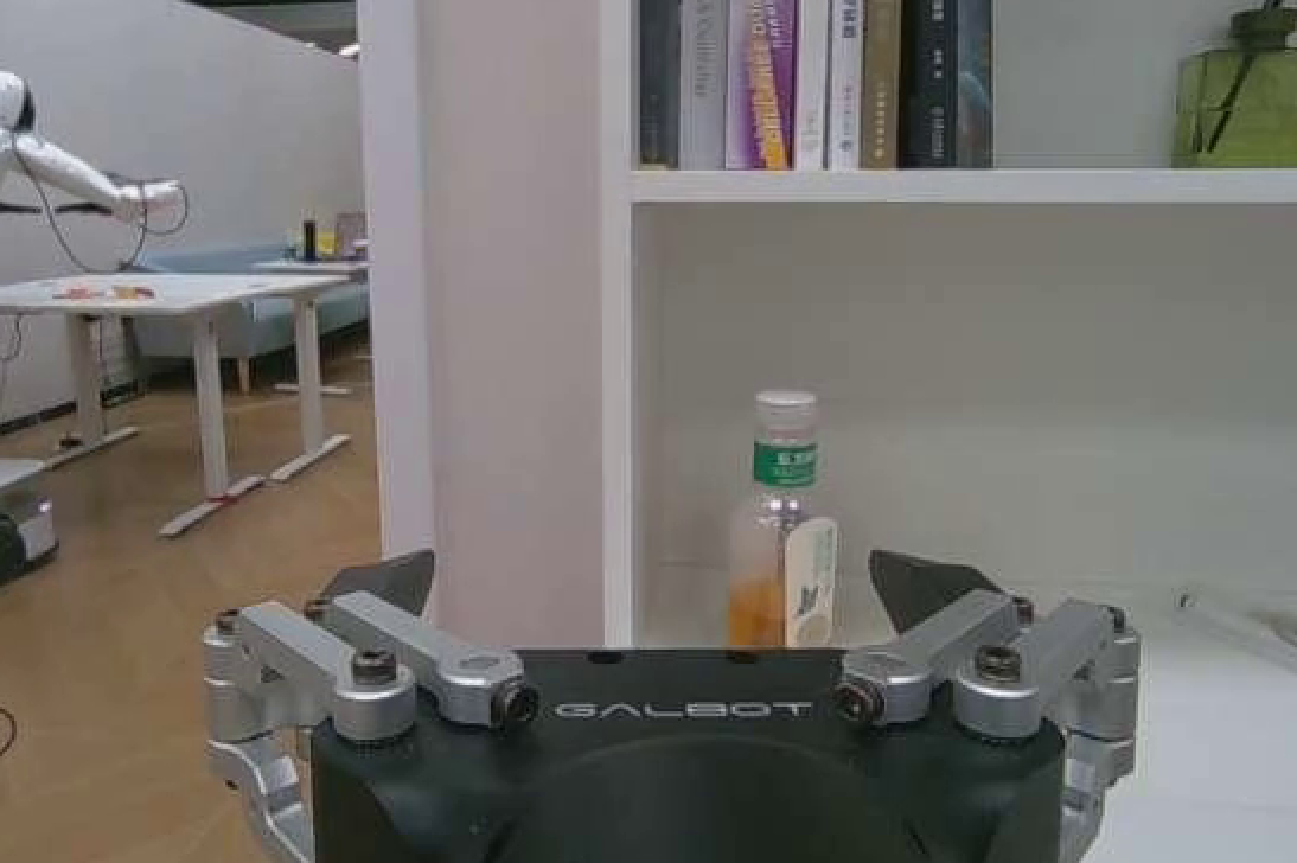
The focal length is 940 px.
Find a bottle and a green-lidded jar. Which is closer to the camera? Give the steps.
Bottle: pixel (783, 544), depth ≈ 58.7 cm
Green-lidded jar: pixel (1257, 98), depth ≈ 67.8 cm
Comparison: 58.7 < 67.8
Closer to the camera: bottle
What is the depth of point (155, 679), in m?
2.130
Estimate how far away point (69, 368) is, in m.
4.653
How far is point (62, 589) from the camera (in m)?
2.616
